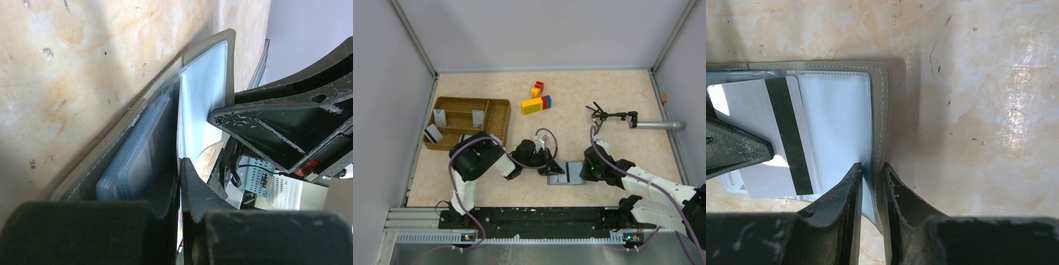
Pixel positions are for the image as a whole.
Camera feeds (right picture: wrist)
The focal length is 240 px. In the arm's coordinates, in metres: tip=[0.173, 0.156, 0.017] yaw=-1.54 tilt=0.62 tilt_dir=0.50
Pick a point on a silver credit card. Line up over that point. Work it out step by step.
Silver credit card: at (752, 107)
Where the gripper would land: (872, 167)
Error right in the image ≈ -0.079 m
Error up in the image ≈ 0.033 m
Image right, in the arm's axes = (cos(yaw), sin(yaw)) = (cos(-1.54), sin(-1.54)) = (0.031, -1.000)
Image up, in the arm's axes = (-sin(yaw), cos(yaw)) = (1.000, 0.031)
Move = error right * image right + error up * image up = -0.079 * (0.031, -1.000) + 0.033 * (1.000, 0.031) = (0.031, 0.080) m
Goal = tip + move = (0.173, 0.156) + (0.031, 0.080) = (0.204, 0.236) m
Length of the move = sqrt(0.031^2 + 0.080^2) = 0.086 m
Lined up already (within 0.02 m)? 0.086 >= 0.02, so no
